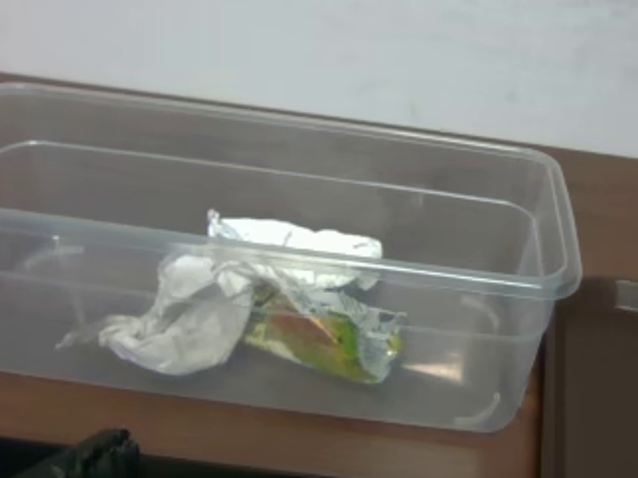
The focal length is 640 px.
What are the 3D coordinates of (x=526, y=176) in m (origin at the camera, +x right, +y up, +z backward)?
(0.113, 0.034, -0.337)

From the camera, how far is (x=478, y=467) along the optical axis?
11.20 inches

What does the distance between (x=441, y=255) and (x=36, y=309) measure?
0.211 meters

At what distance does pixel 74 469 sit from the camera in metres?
0.089

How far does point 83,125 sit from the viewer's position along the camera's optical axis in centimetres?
39.5

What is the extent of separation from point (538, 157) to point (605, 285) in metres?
0.108

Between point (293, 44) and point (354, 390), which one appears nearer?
point (354, 390)

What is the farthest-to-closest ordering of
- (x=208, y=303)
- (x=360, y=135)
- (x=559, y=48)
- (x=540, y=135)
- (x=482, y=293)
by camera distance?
(x=540, y=135), (x=559, y=48), (x=360, y=135), (x=208, y=303), (x=482, y=293)

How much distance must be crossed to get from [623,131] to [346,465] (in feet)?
1.433

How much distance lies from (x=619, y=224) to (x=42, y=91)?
1.313 ft

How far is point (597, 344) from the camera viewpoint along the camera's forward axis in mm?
350

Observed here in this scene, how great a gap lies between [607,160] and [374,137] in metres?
0.317

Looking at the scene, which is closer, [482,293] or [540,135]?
[482,293]

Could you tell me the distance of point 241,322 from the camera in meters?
0.284

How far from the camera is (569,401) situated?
1.028 feet

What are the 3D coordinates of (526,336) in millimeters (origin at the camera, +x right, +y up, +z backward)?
(86, -41, -257)

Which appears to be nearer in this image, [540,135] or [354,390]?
[354,390]

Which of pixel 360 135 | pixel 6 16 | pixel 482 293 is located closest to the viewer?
pixel 482 293

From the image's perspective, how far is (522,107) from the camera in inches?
22.75

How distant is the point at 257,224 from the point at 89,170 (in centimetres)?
13.7

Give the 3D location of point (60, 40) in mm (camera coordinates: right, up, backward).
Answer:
(-240, 189, -665)

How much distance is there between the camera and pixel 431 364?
0.910 ft

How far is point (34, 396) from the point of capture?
1.083 ft
